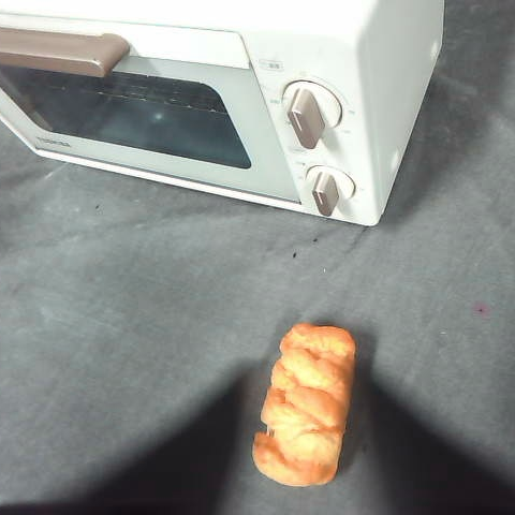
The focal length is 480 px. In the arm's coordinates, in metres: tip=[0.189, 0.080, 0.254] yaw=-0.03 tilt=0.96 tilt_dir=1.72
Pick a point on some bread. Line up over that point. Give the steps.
Bread: at (306, 403)
Going straight down, the gripper lands at: (388, 491)
Offset right in the picture: about -0.046 m
Offset up in the picture: about 0.048 m
Picture right, in the arm's axes = (cos(yaw), sin(yaw)) = (cos(-0.03), sin(-0.03)) = (1.000, -0.030)
Picture up, in the arm's axes = (-sin(yaw), cos(yaw)) = (0.030, 1.000)
Move = offset right * picture right + offset up * picture up = -0.046 * (1.000, -0.030) + 0.048 * (0.030, 1.000) = (-0.045, 0.049) m
New position = tip + move = (0.189, 0.080) + (-0.045, 0.049) = (0.144, 0.129) m
Distance to move = sqrt((-0.045)^2 + 0.049^2) = 0.067 m
Lined up already (within 0.02 m)? 0.067 >= 0.02, so no
